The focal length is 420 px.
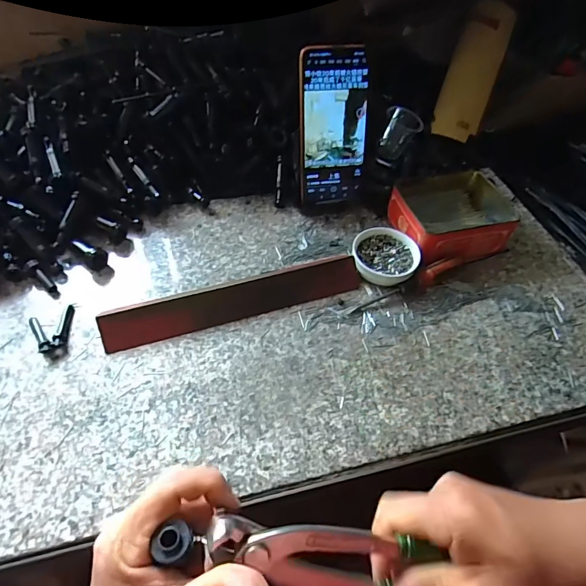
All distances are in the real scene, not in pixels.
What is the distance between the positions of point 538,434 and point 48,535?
0.775 m

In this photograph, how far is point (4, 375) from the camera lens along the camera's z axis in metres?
0.371

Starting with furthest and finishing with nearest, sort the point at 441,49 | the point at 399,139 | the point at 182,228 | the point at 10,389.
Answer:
the point at 441,49
the point at 399,139
the point at 182,228
the point at 10,389

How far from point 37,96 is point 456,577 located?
626 millimetres

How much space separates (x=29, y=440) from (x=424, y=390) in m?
0.337

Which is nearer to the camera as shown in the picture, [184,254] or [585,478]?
[184,254]

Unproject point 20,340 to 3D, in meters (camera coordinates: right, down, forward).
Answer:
(-0.256, 0.045, 0.394)

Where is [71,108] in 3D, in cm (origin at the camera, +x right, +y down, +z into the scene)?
(-26.5, -22.1, 50.2)

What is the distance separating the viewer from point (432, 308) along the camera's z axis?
446 millimetres

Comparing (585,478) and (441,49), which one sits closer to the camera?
(441,49)

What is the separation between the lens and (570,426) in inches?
29.56

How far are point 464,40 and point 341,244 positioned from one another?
392 millimetres

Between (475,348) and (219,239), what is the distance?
0.996ft

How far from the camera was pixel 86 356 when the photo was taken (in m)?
0.386

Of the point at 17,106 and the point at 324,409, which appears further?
the point at 17,106

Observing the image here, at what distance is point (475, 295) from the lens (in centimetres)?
45.8

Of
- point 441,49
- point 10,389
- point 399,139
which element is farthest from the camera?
point 441,49

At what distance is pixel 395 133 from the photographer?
55.2 cm

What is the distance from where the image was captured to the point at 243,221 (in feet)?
1.689

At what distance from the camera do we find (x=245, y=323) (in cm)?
42.0

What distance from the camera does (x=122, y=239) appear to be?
48.3 centimetres

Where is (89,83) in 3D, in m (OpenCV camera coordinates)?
(-0.252, -0.259, 0.518)

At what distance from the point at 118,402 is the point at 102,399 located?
0.049 feet
